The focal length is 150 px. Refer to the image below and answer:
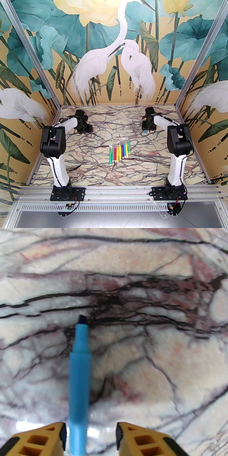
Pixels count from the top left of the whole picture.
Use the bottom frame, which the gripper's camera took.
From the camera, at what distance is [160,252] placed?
11.2 cm

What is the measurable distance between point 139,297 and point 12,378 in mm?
124

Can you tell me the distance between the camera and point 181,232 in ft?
0.376

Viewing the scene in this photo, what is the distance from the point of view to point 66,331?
0.106 meters

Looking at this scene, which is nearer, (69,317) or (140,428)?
(140,428)

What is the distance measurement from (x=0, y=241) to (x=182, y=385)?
9.18 inches

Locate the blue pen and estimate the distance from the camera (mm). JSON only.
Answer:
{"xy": [79, 373], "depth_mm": 95}

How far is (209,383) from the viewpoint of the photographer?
123 mm

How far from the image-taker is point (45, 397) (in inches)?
4.17

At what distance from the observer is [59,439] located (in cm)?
6.4

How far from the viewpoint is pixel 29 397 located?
10.4 centimetres

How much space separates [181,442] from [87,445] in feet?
0.339

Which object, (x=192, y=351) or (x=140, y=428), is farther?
(x=192, y=351)

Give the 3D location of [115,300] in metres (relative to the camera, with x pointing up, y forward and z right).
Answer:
(0.031, 0.109, 0.002)

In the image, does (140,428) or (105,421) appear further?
(105,421)

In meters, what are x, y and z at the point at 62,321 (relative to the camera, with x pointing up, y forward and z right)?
(0.015, 0.105, -0.037)

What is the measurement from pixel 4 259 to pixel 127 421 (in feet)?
0.619

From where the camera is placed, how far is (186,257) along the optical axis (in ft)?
0.378
